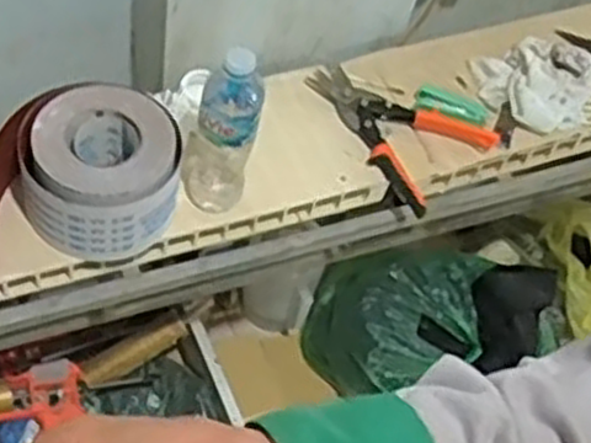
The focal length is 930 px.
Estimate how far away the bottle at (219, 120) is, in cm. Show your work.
Edge pixels: (245, 48), (203, 211)
Actual size ≈ 18.0 cm
Size in the image = √((245 - 203)² + (211 - 48)²) = 168 px
Depth = focal length · actual size / size in the image = 930 · 18.0 / 168 = 99.6 cm
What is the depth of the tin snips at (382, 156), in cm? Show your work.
Edge pixels: (313, 73), (499, 148)
Actual size ≈ 24.6 cm
Size in the image = √((499 - 313)² + (148 - 73)²) = 201 px
Depth = focal length · actual size / size in the image = 930 · 24.6 / 201 = 113.8 cm
